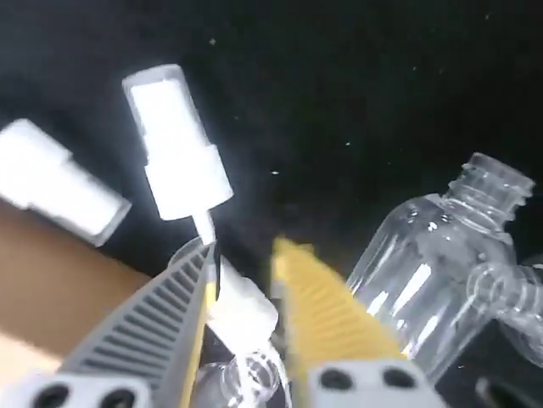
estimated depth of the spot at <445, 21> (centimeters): 14
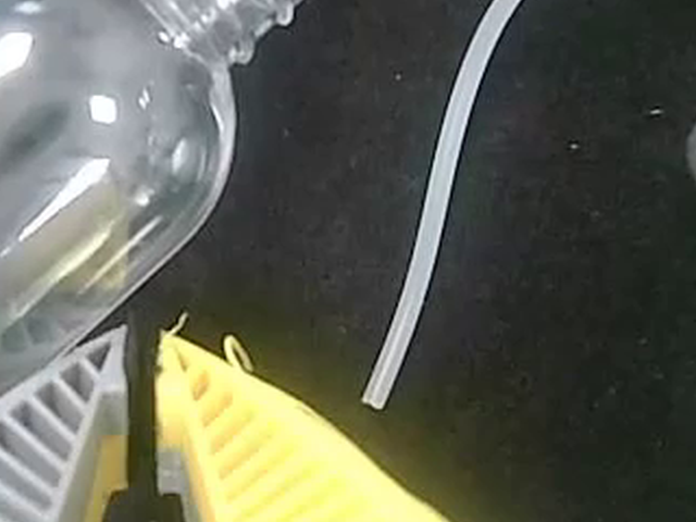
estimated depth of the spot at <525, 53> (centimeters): 17
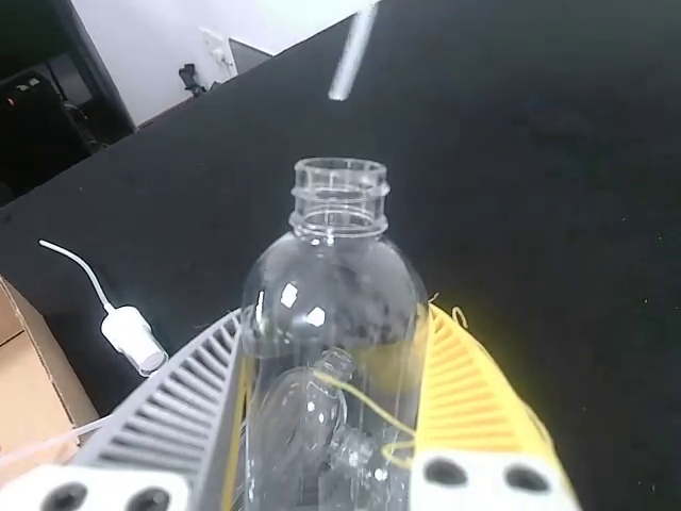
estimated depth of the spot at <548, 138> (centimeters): 46
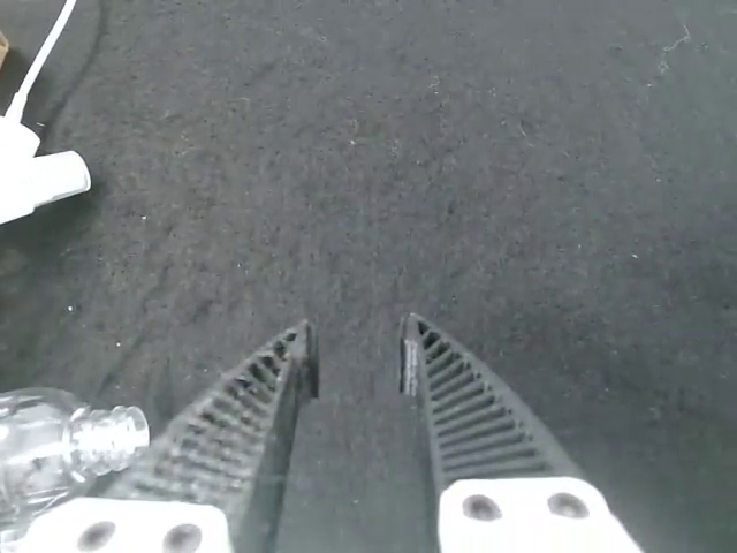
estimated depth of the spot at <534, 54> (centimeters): 24
